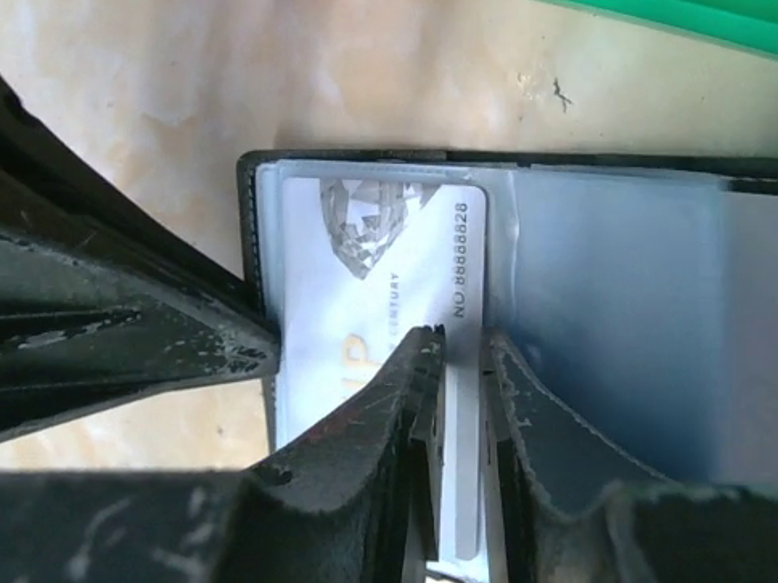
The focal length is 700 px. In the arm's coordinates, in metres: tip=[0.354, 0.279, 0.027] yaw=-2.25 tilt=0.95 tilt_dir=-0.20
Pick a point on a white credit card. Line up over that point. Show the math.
White credit card: at (383, 240)
Spot straight below the gripper: (465, 338)
Offset right in the picture ≈ -0.020 m
Offset up in the picture ≈ 0.021 m
Picture right, in the arm's axes = (cos(yaw), sin(yaw)) = (cos(-2.25), sin(-2.25)) = (-0.628, -0.778)
Picture up, in the arm's axes = (-sin(yaw), cos(yaw)) = (0.778, -0.628)
Move = offset right × picture right + offset up × picture up = -0.020 × (-0.628, -0.778) + 0.021 × (0.778, -0.628) = (0.029, 0.002) m
Goal = tip + move = (0.354, 0.279) + (0.029, 0.002) = (0.383, 0.281) m
Length of the move = √(0.029² + 0.002²) = 0.029 m
Lined up before moving (within 0.02 m)? 0.029 ≥ 0.02, so no
